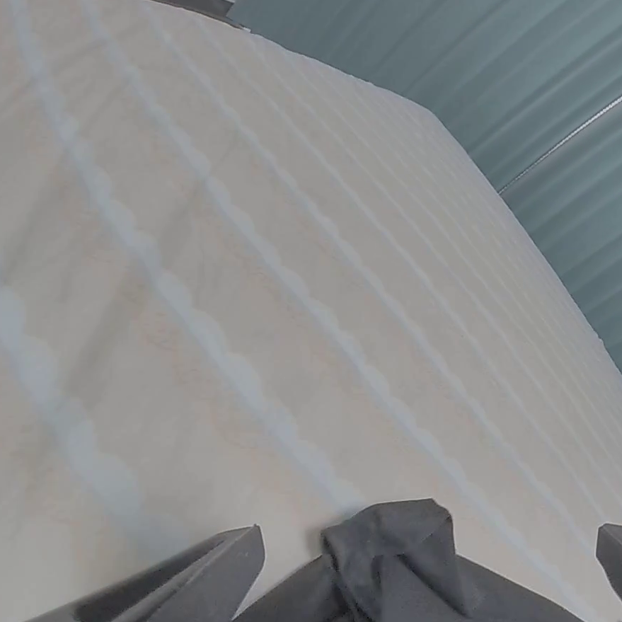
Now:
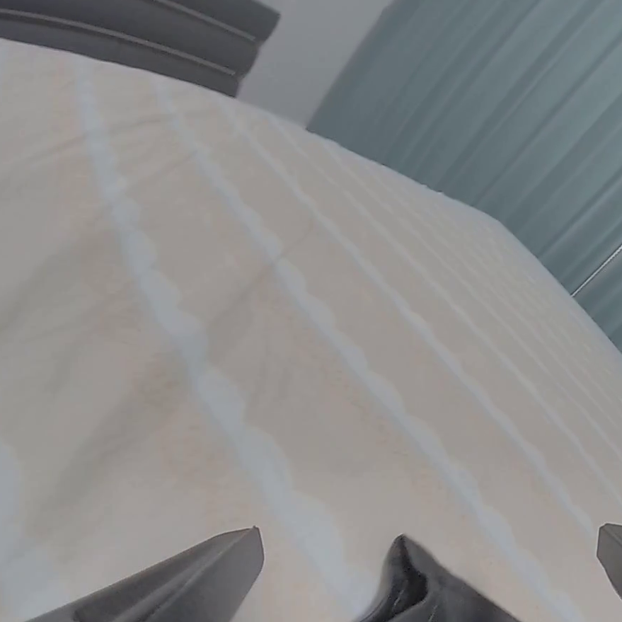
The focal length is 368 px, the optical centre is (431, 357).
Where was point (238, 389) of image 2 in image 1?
[185, 285]
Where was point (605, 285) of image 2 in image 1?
[535, 182]
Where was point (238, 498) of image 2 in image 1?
[192, 356]
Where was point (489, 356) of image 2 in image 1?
[388, 250]
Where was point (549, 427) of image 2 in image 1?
[436, 310]
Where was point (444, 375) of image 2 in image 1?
[344, 267]
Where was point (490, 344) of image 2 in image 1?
[391, 240]
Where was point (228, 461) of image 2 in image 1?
[184, 333]
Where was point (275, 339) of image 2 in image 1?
[209, 245]
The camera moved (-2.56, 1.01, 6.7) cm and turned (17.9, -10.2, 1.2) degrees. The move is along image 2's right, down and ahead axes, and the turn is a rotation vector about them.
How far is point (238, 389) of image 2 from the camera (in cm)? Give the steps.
Match in image 1: (185, 285)
Lens distortion: too large to triangulate
Depth by eye ≈ 12.7 cm
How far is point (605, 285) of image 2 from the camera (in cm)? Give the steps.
Match in image 1: (535, 182)
Lens distortion: too large to triangulate
Depth by eye ≈ 126.0 cm
